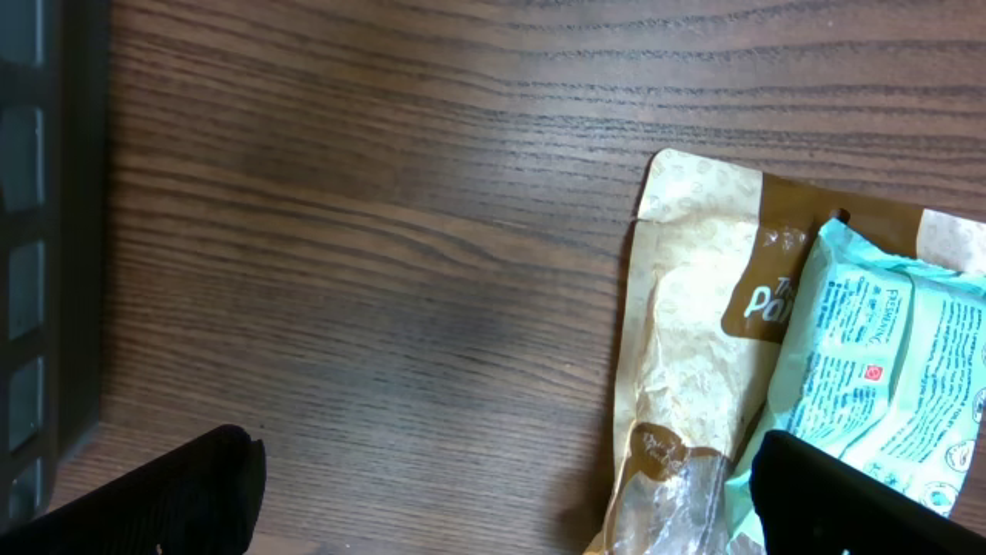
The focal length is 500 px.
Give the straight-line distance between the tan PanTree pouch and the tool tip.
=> About 140 millimeters
